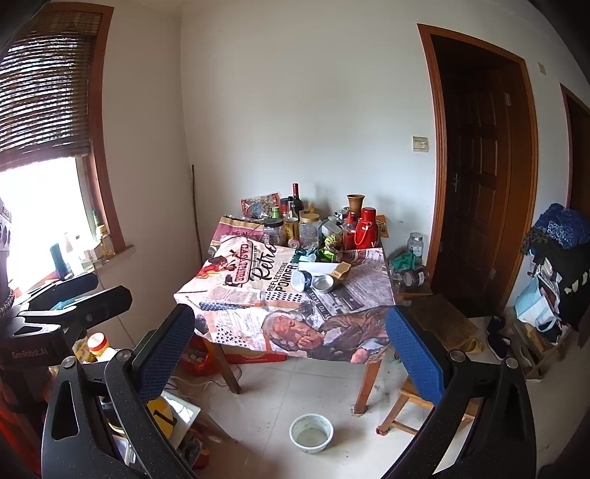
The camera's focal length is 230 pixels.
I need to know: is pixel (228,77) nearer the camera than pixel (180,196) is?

yep

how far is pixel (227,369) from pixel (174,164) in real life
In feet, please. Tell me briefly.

Measured point to point, pixel (174,164) and pixel (227,369) are 4 ft apart.

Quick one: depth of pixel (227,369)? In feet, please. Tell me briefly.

The z-distance from the camera to pixel (227,369) is 3 ft.

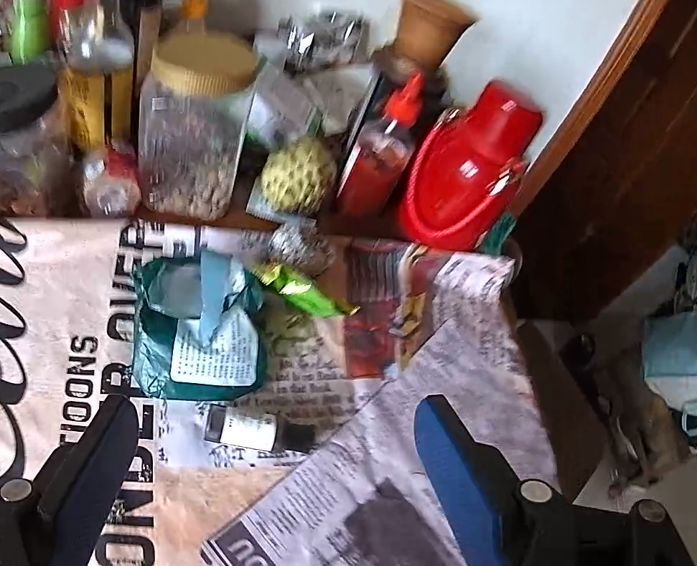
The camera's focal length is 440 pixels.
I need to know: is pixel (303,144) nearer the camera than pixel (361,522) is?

nope

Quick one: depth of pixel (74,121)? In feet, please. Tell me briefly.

The z-distance from the camera to pixel (74,121) is 1 ft.

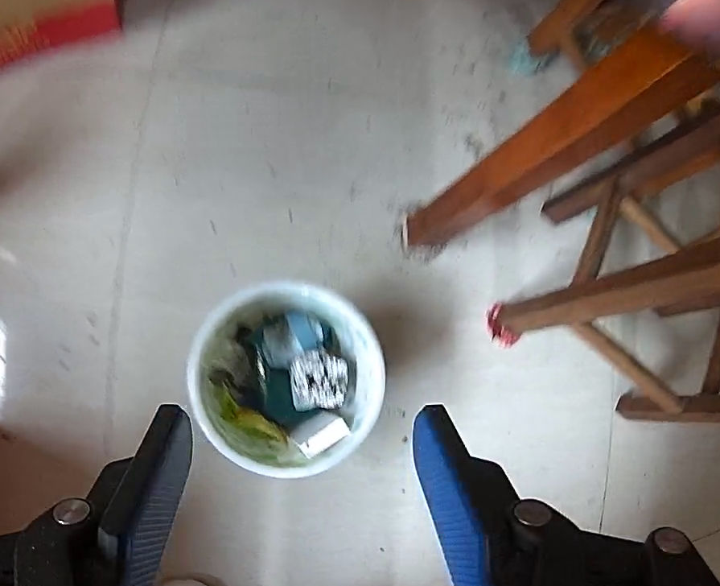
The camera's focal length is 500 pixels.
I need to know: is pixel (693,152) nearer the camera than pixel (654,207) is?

yep

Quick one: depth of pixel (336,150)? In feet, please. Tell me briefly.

The z-distance from the camera to pixel (336,150) is 2 ft.

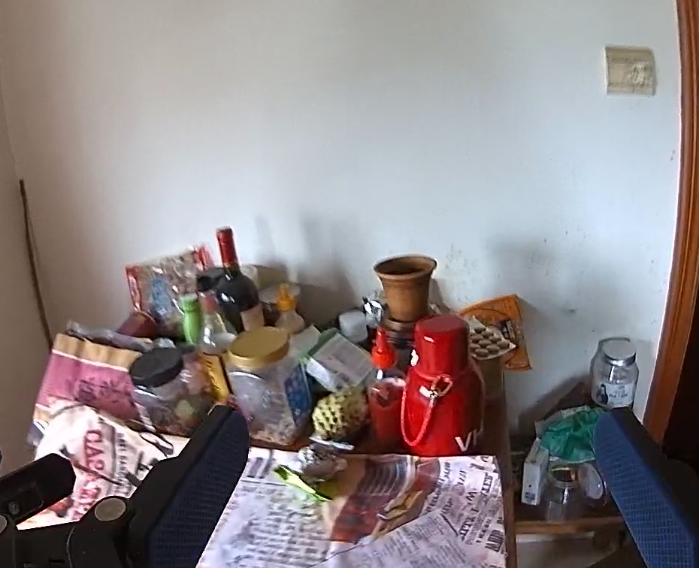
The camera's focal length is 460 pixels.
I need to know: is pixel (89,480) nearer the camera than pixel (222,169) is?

yep

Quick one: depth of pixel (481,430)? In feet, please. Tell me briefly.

The z-distance from the camera to pixel (481,430) is 2 ft.

